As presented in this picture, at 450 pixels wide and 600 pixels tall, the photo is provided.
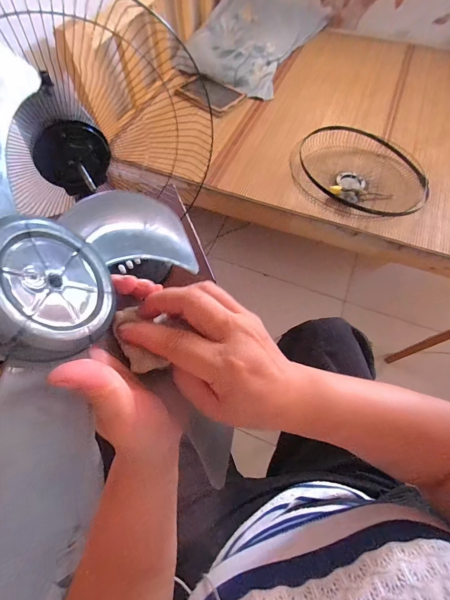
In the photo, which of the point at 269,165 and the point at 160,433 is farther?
the point at 269,165

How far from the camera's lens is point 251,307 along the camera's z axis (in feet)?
4.392

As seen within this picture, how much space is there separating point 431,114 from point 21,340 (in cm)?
141.8

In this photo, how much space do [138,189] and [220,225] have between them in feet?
2.229

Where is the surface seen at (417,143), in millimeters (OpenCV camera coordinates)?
(653, -533, 1021)

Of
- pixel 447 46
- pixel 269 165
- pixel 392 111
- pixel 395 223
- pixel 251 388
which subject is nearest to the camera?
pixel 251 388

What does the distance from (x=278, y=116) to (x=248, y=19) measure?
64.3cm

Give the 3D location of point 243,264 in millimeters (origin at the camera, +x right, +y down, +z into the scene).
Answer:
(79, -150, 1283)

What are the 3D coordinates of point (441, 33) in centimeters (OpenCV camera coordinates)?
(88.2, -108.6, 122.7)

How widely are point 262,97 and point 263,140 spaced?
0.908 ft

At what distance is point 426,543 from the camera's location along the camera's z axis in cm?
22.9

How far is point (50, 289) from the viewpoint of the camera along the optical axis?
0.171 meters

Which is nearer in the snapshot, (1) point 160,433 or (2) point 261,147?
(1) point 160,433

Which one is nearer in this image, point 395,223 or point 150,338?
point 150,338

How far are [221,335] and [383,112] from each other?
1281 millimetres

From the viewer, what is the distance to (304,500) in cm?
36.4

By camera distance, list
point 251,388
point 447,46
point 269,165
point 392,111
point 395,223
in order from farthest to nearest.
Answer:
point 447,46 → point 392,111 → point 269,165 → point 395,223 → point 251,388

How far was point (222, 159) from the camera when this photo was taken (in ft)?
3.232

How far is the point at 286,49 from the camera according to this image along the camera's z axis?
1322 mm

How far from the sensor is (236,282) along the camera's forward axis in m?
1.309

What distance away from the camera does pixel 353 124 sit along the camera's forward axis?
1090 millimetres

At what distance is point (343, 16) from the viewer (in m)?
1.320

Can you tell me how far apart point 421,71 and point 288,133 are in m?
0.667
